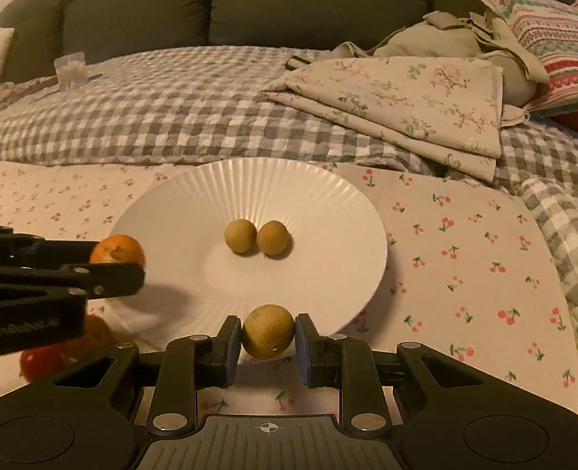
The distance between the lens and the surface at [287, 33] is 73.0 cm.
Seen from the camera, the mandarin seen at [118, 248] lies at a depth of 17.6 cm.
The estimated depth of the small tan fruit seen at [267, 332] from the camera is 12.8 cm.
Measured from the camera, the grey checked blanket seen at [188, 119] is 40.3 cm away.
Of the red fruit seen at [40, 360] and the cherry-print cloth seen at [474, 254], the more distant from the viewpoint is the cherry-print cloth.
